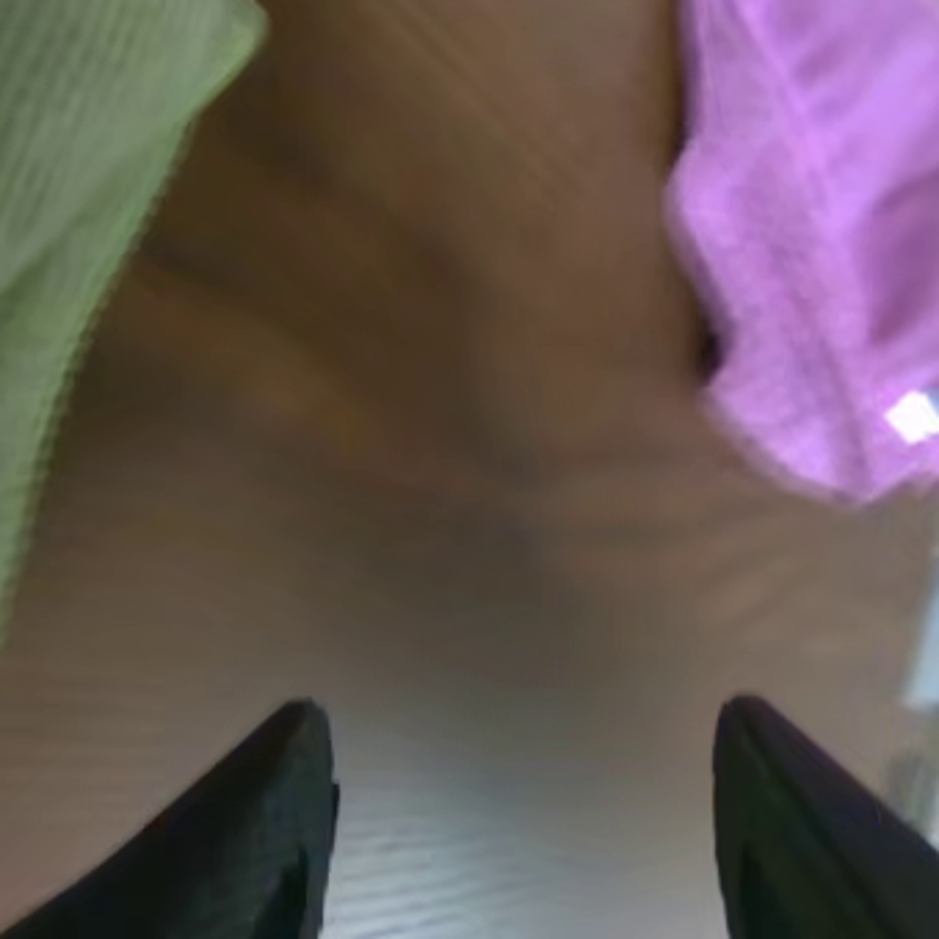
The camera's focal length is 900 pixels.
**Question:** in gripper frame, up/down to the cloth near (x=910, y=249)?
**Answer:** up by 0.5 cm

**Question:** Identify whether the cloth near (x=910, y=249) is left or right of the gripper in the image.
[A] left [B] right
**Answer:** [B] right

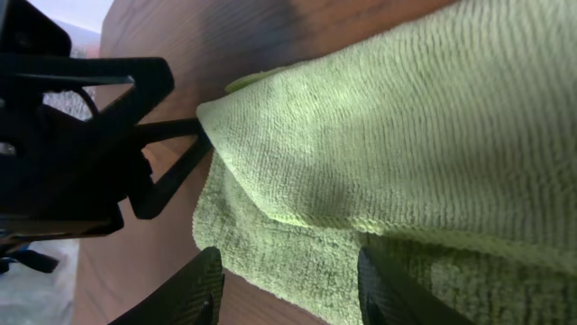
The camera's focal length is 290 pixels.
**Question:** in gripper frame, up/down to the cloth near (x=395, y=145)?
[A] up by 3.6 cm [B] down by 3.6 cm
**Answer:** [A] up by 3.6 cm

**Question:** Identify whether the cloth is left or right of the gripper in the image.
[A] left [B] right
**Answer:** [B] right

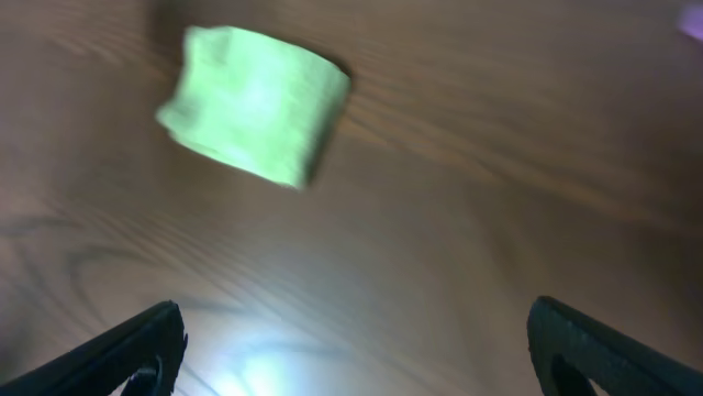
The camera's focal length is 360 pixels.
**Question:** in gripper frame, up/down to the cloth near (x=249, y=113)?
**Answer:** up by 0.3 cm

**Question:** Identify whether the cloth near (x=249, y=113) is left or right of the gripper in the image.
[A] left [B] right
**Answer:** [A] left

